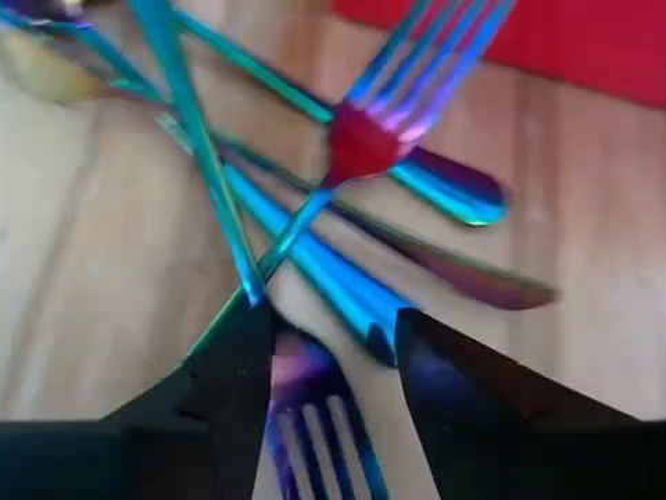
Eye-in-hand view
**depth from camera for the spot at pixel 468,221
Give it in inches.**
5.4

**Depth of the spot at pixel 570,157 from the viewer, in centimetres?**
15.8

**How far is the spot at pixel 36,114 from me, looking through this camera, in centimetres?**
11.3

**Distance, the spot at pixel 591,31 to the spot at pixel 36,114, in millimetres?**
167

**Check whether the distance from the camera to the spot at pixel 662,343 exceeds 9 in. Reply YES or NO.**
NO

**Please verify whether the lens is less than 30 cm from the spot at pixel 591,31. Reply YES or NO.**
YES

